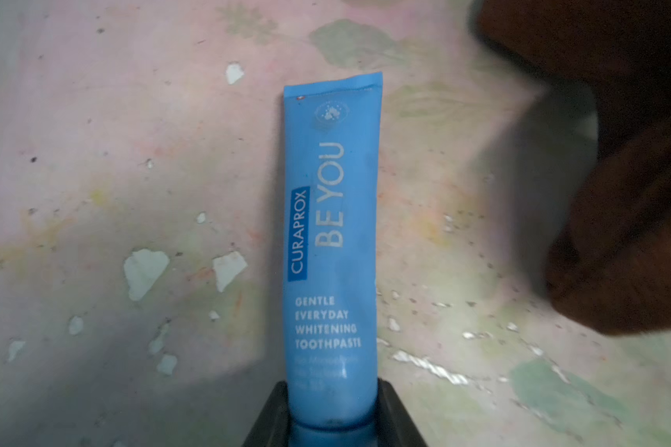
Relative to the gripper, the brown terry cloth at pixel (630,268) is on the right.
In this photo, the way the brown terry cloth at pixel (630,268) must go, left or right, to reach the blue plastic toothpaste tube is left.
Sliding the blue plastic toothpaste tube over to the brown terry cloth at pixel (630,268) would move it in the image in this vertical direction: down.
